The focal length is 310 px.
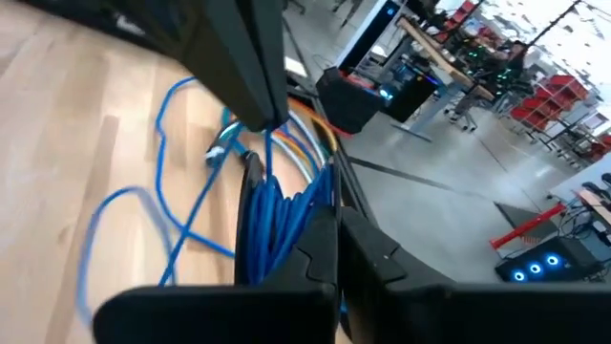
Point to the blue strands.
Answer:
[267, 134]

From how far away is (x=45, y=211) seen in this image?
239 millimetres

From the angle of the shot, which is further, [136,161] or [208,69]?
[136,161]

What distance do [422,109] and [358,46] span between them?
1.43 meters

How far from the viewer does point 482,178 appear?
344.8cm

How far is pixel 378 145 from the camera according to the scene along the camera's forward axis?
8.452 ft

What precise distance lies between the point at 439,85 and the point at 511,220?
1.54m

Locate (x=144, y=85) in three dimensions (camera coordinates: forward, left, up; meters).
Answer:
(0.395, 0.206, 0.108)

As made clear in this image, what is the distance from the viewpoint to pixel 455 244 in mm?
2194

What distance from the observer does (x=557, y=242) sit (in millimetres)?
1988

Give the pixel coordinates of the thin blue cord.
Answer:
[272,205]

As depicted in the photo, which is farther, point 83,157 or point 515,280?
point 515,280

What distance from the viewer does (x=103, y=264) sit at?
237 millimetres

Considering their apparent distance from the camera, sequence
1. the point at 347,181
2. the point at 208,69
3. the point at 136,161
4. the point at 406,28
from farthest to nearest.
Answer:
1. the point at 406,28
2. the point at 347,181
3. the point at 136,161
4. the point at 208,69

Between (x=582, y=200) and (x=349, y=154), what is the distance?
163.1 centimetres

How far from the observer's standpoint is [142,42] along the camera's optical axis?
440mm

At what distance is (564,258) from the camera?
192.8cm

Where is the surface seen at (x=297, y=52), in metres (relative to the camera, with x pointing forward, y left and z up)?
(2.882, 0.066, 1.096)

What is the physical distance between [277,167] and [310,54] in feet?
9.32
